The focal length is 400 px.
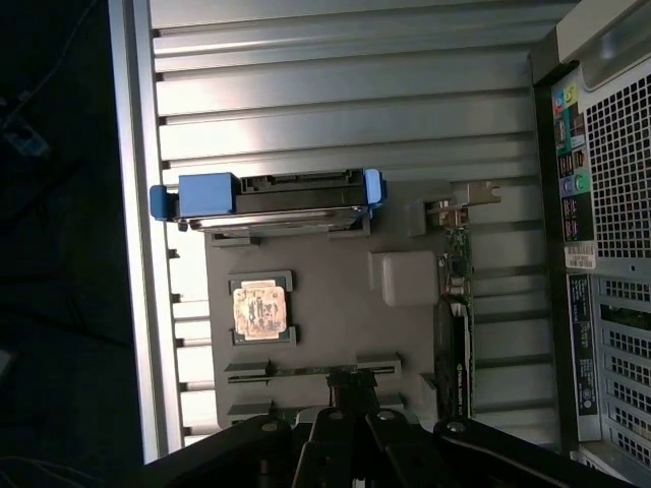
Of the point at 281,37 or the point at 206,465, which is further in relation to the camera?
the point at 281,37

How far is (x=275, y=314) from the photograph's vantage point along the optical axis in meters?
0.33

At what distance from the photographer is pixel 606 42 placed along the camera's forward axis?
0.856ft

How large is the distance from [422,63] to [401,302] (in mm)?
246

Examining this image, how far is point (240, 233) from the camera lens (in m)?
0.27

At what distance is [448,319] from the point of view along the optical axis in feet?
0.91

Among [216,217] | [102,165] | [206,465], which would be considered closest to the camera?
[206,465]

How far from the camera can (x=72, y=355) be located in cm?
117.1

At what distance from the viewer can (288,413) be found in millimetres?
338

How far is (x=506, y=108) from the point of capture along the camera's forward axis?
13.91 inches

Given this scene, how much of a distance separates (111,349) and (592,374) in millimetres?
1203

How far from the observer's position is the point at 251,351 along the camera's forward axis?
0.34 meters

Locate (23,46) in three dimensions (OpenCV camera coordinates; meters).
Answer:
(-0.925, -0.625, 1.221)

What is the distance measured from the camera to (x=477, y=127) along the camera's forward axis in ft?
1.16

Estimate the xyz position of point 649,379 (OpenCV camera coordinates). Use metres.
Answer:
(0.233, 0.094, 0.284)

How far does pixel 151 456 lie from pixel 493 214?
0.37 m

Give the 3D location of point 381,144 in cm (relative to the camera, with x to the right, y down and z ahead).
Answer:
(5.1, -9.2, 35.5)

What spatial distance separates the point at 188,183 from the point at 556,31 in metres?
0.29

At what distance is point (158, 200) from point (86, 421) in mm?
1289

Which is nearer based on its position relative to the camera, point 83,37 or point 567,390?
point 567,390

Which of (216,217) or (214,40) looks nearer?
(216,217)

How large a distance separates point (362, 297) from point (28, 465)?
4.607ft

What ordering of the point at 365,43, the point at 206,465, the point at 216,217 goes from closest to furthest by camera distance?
the point at 206,465 < the point at 216,217 < the point at 365,43
